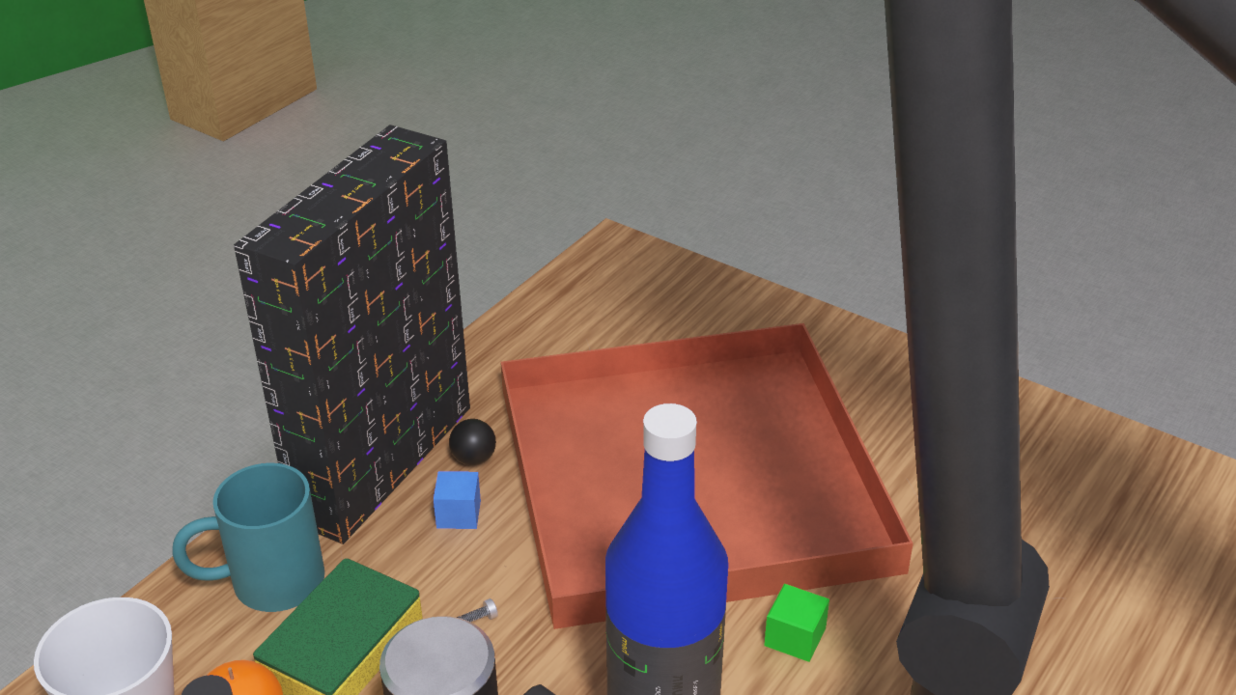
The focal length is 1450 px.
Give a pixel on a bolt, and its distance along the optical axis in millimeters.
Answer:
(482, 612), 1095 millimeters

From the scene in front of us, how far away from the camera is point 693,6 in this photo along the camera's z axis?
3.949m

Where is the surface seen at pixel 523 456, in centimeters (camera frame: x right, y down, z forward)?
(-8.0, 9.3, 124.1)

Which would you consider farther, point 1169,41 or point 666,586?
point 1169,41

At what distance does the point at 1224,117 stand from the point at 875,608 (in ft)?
9.066

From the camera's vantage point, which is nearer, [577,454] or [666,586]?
[666,586]

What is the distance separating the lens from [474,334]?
4.527 ft

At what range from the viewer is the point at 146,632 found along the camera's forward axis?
1.018m

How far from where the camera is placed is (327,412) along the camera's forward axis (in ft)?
3.563

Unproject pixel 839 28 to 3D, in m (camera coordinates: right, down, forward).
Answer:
(0.585, -0.843, 3.839)

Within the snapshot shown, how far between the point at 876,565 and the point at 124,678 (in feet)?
1.848

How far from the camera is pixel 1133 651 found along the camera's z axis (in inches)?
42.35

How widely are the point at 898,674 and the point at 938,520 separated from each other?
314 mm

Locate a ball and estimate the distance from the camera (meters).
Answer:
(472,442), 1.211 meters

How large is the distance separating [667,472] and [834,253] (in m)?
2.246

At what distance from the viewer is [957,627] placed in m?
0.805

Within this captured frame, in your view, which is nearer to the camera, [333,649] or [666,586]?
[666,586]

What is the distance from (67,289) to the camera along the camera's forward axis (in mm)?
2933

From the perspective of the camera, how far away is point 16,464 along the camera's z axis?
8.283 feet
